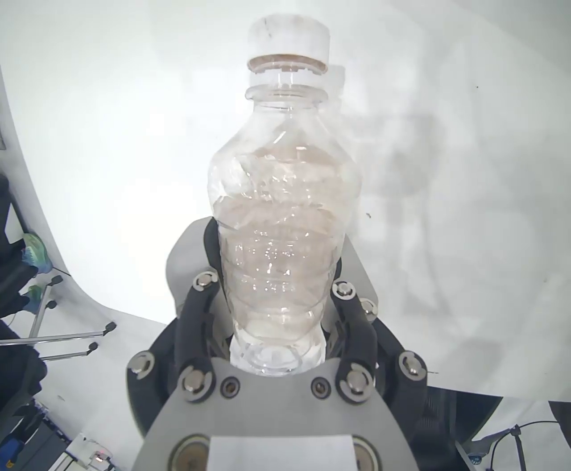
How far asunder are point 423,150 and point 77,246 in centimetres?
29.8

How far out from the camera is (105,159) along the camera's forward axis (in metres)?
0.153

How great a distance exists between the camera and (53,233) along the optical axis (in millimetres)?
207

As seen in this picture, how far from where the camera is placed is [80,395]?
205.7 centimetres

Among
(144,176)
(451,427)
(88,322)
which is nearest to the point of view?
(144,176)

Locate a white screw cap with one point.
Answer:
[289, 39]

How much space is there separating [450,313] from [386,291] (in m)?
0.045

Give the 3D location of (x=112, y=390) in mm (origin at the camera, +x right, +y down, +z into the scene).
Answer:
(-1446, 1344, 1745)

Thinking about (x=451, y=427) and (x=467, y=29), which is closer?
(x=467, y=29)

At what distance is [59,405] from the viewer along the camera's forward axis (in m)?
2.560

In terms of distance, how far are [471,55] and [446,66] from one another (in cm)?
1.1

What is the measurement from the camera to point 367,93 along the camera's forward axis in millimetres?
101

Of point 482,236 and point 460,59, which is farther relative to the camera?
point 482,236

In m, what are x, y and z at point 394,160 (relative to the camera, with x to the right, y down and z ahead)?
(0.062, -0.041, 0.110)

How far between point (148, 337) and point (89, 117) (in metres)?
1.509

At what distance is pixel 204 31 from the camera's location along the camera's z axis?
0.344ft

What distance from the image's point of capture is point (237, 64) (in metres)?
0.108

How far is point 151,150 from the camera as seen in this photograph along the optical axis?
0.461 ft
